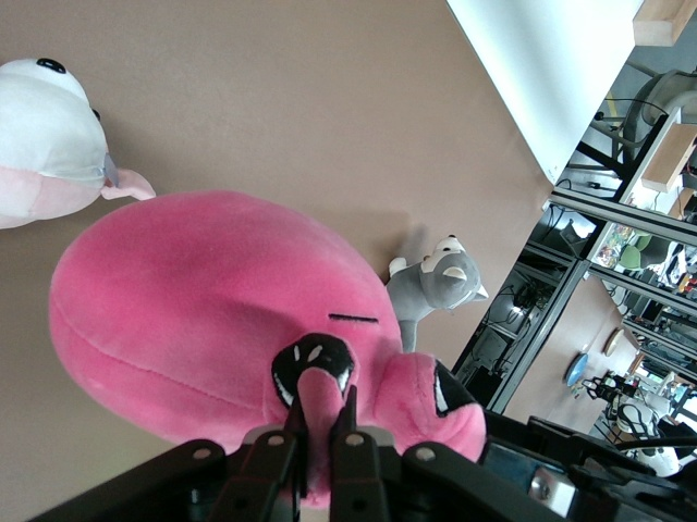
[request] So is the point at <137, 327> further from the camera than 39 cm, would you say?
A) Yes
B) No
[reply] B
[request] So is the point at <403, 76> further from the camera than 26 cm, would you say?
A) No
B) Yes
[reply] B
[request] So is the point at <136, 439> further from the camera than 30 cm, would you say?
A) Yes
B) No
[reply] A
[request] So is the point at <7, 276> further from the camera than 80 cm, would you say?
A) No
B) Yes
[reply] A
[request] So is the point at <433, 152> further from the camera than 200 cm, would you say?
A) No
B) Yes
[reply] A
